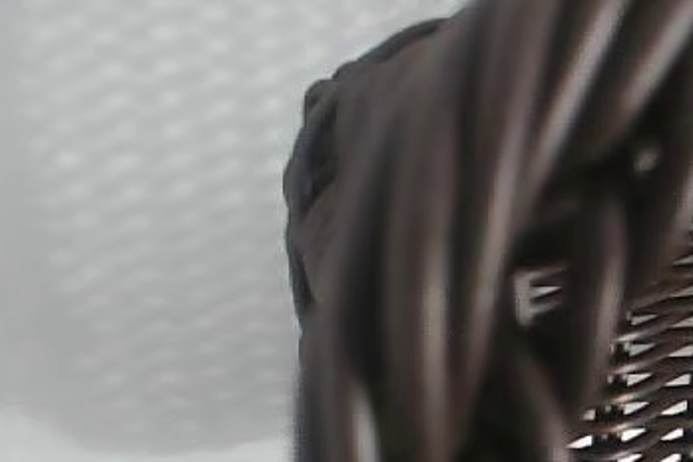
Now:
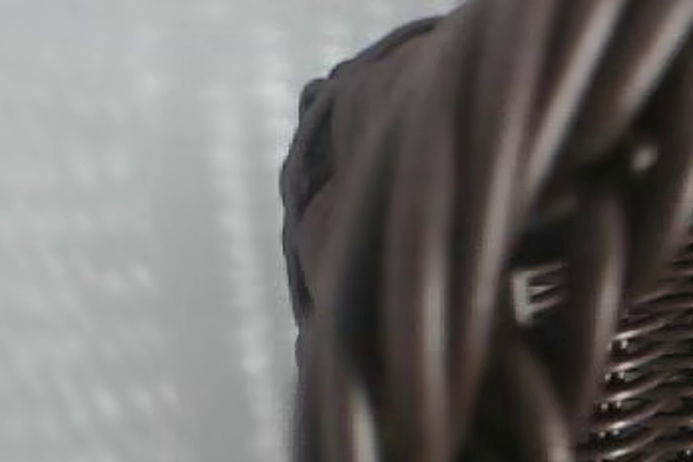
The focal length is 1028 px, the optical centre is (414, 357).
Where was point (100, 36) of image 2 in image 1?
[172, 21]
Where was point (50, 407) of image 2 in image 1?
[114, 316]
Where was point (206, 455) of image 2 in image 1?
[234, 368]
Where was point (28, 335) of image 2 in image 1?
[101, 255]
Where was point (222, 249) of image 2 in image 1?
[256, 198]
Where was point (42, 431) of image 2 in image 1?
[106, 335]
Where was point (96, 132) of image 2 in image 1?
[164, 96]
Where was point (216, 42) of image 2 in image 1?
[260, 31]
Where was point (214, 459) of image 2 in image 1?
[240, 372]
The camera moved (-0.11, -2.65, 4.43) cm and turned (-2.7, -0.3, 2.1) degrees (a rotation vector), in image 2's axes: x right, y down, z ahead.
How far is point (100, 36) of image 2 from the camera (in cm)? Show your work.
Match in image 1: (172, 21)
Lens distortion: small
Without the rotation = (172, 21) rotated by (2.7, 0.3, -2.1) degrees = (160, -24)
Parallax in x = 160 − 100 = 60 px
Pixels from centre = 160 − 414 = -254 px
Depth = (focal length × move right − pixels from centre × move ahead) / parallax = (1028 × (-0.11) − (-254) × 4.43) / 60 = (-113.08 − (-1125.22)) / 60 = 1012.14 / 60 = 16.9 cm
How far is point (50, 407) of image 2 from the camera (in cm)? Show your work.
Match in image 1: (114, 316)
Lens distortion: small
Without the rotation = (114, 316) rotated by (2.7, 0.3, -2.1) degrees = (117, 278)
Parallax in y = 278 − 407 = -129 px
Pixels from centre = 278 − 357 = -79 px
Depth = (focal length × move down − pixels from centre × move ahead) / parallax = (1028 × (-2.65) − (-79) × 4.43) / (-129) = (-2724.2 − (-349.97)) / (-129) = -2374.23 / (-129) = 18.4 cm
